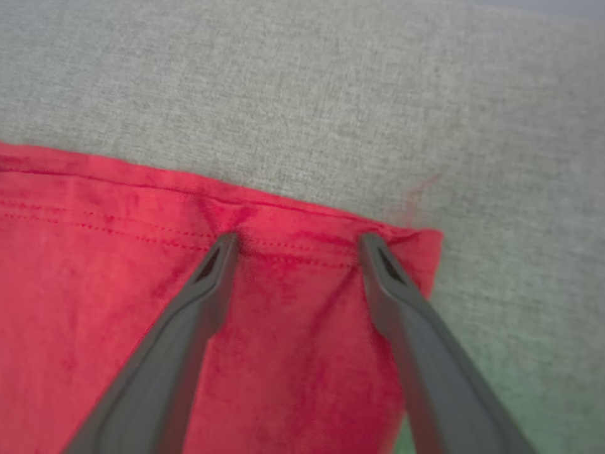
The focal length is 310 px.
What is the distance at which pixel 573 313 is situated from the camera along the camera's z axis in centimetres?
8.4

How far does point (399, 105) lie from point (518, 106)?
0.120 ft

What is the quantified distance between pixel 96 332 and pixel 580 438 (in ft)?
0.461

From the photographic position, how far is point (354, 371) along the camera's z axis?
89 millimetres

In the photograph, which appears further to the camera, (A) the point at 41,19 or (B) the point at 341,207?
(A) the point at 41,19

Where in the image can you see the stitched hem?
[82, 215]

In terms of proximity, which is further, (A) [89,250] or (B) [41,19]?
(B) [41,19]

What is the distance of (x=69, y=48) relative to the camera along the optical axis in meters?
0.115

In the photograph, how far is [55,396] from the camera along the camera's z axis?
0.300 ft

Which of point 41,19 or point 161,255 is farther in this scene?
point 41,19

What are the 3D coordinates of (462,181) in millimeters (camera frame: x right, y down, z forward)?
(49, -14, 94)

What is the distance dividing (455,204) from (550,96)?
47 mm

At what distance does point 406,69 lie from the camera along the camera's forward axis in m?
0.102

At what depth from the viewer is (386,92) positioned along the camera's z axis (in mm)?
102

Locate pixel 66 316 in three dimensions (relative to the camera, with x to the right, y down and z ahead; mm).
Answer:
(-76, 29, 96)

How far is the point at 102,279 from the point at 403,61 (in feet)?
0.400

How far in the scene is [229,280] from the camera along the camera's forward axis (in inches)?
3.43

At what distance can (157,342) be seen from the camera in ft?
0.213
